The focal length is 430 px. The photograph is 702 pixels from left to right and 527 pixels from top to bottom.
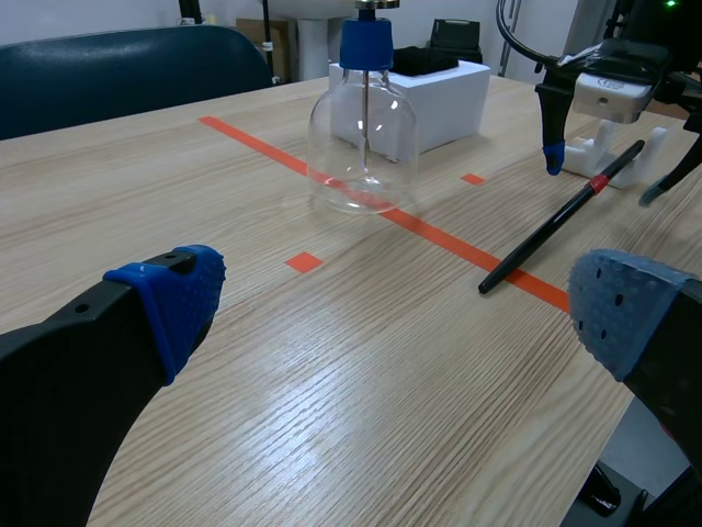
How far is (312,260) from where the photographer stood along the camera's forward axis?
309 mm

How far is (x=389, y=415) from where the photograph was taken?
0.209 m

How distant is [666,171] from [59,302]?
0.577m

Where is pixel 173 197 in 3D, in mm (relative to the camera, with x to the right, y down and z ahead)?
(-158, -65, 376)

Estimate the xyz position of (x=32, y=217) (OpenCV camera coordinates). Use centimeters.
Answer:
(-25.6, -4.2, 33.9)

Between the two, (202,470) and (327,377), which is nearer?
(202,470)

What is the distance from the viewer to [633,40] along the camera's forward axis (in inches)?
11.39

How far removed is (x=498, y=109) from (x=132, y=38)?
0.534 meters

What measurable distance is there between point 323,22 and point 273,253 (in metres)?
2.258

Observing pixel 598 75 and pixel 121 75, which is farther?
pixel 121 75

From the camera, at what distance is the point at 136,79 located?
598mm

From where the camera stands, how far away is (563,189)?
16.62 inches

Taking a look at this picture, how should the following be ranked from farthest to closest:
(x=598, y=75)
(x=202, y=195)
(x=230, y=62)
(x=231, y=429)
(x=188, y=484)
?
(x=230, y=62), (x=202, y=195), (x=598, y=75), (x=231, y=429), (x=188, y=484)

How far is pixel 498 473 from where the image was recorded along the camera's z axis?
0.614 ft

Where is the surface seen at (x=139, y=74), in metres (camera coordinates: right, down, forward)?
(-0.302, -0.277, 0.601)

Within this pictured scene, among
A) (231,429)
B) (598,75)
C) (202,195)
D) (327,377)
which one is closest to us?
(231,429)

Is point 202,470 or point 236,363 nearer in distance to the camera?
point 202,470

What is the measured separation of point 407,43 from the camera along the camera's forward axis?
8.322ft

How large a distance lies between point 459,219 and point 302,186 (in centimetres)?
14.6

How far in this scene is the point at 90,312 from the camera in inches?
2.84

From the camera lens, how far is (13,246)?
12.09 inches

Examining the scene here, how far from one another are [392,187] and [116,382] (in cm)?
30.7

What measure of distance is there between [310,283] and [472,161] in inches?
10.57
